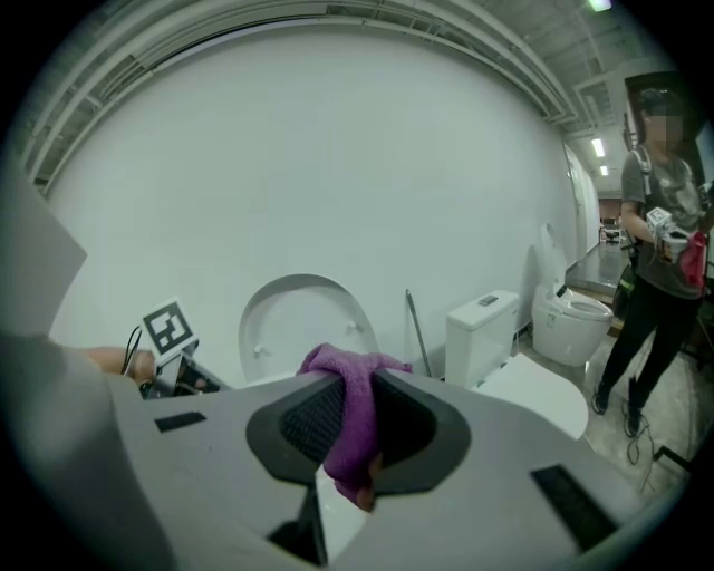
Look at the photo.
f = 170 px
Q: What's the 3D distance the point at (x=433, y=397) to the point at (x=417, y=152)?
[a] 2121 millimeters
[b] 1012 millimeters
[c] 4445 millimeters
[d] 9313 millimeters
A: b
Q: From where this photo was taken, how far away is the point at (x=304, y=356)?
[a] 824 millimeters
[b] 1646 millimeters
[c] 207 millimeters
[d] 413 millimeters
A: d
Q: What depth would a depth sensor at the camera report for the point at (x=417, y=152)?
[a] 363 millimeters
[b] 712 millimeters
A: b
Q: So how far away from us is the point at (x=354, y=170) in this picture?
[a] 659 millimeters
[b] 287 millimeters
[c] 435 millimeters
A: a
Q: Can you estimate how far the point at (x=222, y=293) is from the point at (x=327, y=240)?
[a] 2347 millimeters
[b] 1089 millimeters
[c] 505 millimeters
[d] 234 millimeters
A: c
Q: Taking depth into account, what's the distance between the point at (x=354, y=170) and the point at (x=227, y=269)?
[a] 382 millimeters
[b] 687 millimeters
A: b
